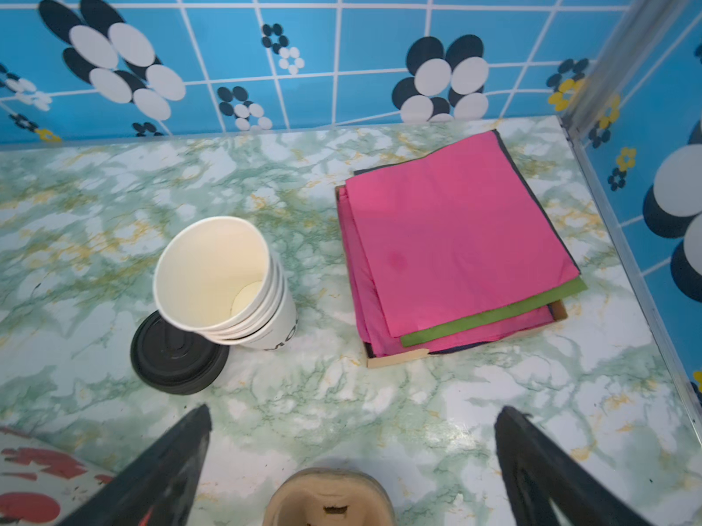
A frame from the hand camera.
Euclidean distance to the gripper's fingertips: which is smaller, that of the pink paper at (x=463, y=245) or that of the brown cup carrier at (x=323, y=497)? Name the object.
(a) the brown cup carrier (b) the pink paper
(a)
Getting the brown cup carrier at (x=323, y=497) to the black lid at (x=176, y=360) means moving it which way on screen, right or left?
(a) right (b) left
(b)
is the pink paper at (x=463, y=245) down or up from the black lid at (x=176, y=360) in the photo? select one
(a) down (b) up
(b)
